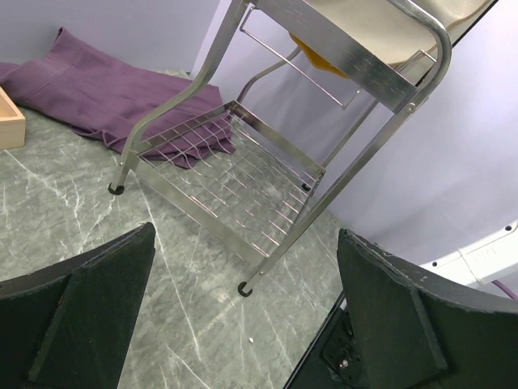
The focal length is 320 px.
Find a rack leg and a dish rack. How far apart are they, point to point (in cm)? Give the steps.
Rack leg: at (398, 119), depth ~ 29.9 cm
Dish rack: at (248, 194), depth ~ 66.7 cm
Gap in the image plane ~ 16.8 cm
Depth gap = 66.7 - 29.9 = 36.8 cm
Distance = sqrt(gap in the image plane**2 + depth gap**2) = sqrt(16.8**2 + 36.8**2) = 40.5 cm
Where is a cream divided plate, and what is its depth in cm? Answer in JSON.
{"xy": [380, 27], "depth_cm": 29.3}
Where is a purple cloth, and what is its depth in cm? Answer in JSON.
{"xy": [78, 85], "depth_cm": 55.1}
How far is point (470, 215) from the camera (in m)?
0.665
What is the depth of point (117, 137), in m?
0.545
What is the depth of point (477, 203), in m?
0.651
